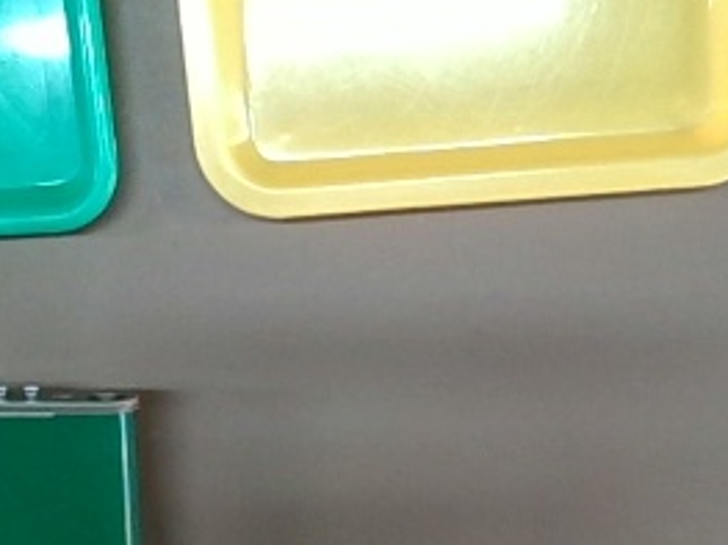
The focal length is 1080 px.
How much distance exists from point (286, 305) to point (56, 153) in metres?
0.13

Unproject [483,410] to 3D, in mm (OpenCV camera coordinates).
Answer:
(59, 69, 530)

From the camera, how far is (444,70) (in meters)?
0.52

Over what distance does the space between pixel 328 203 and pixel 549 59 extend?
0.12 metres

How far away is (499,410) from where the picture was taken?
1.740 ft

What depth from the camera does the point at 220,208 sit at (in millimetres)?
521

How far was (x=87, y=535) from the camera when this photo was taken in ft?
1.54

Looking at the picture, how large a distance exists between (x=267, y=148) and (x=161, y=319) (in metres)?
0.10

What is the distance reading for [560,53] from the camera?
1.694ft

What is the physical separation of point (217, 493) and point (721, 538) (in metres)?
0.26

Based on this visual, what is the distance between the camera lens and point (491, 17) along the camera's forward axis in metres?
0.51

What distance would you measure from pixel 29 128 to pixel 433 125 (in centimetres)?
19.1

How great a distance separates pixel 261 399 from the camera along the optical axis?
0.53 metres

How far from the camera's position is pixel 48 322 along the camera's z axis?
0.53 meters

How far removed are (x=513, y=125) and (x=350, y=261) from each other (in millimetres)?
100

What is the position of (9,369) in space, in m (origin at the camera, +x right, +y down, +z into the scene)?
(-0.176, 0.048, 0.529)

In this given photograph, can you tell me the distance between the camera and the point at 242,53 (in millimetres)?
515

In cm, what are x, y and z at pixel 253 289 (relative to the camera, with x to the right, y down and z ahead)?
(-5.4, 0.9, 52.4)
